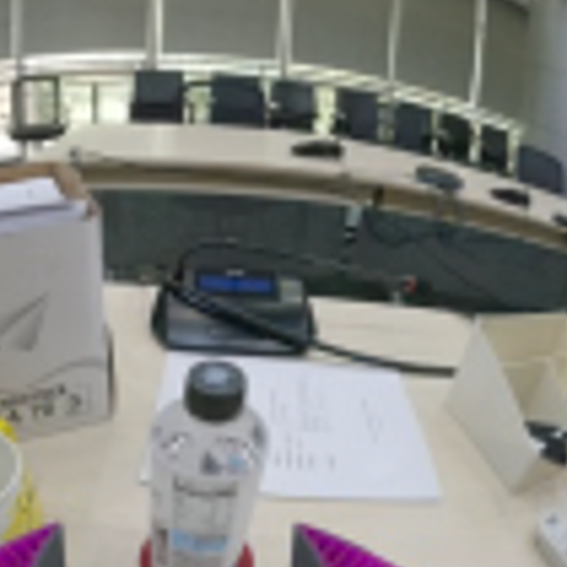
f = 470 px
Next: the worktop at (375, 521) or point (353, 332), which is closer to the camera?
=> worktop at (375, 521)
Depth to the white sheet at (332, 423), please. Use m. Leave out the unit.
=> 0.49
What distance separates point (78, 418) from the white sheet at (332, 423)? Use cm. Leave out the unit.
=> 27
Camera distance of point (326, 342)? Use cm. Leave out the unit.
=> 60
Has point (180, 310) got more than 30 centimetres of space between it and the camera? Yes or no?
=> Yes
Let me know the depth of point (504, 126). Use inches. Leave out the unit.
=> 235
